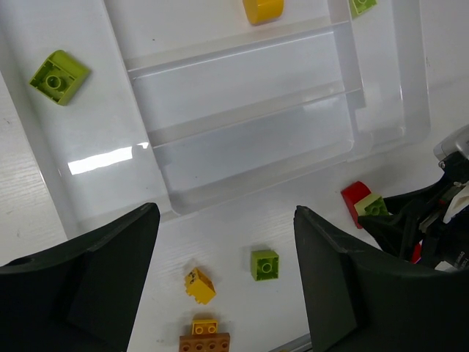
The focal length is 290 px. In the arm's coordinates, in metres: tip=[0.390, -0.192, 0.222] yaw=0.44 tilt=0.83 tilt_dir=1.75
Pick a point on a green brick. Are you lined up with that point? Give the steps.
Green brick: pixel (264, 260)
Spot straight below the gripper: (185, 177)
Error right in the picture ~ 0.100 m
Error up in the picture ~ -0.110 m
Picture right, in the arm's axes = (cos(yaw), sin(yaw)) = (cos(0.44), sin(0.44)) = (0.905, 0.426)
Picture up, in the arm's axes = (-sin(yaw), cos(yaw)) = (-0.426, 0.905)
Move = error right * picture right + error up * picture up = 0.100 * (0.905, 0.426) + (-0.110) * (-0.426, 0.905) = (0.137, -0.057) m
New position = tip + move = (0.390, -0.192) + (0.137, -0.057) = (0.527, -0.249) m
Distance to move = sqrt(0.137**2 + (-0.057)**2) = 0.148 m
Lined up (within 0.02 m)? 0.148 >= 0.02, so no
